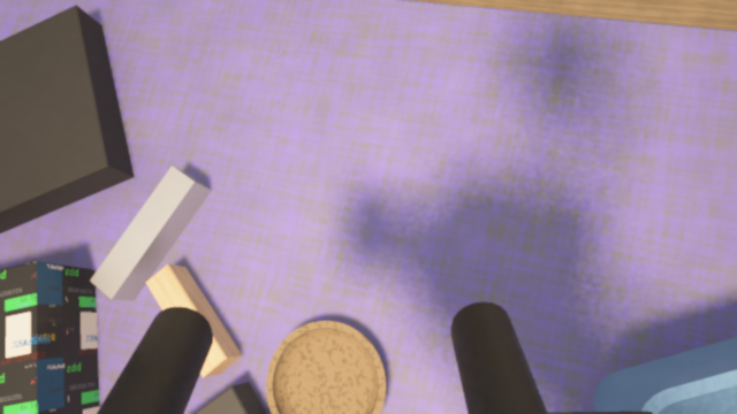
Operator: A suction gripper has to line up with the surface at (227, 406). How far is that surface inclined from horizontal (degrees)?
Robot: 0°
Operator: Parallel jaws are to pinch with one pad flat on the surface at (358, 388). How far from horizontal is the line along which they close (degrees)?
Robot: 90°
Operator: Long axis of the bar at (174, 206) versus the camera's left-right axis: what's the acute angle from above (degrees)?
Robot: 55°
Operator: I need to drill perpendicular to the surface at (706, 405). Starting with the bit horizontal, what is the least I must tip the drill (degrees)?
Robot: 90°
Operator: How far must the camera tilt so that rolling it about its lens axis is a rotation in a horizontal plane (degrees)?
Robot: 18°
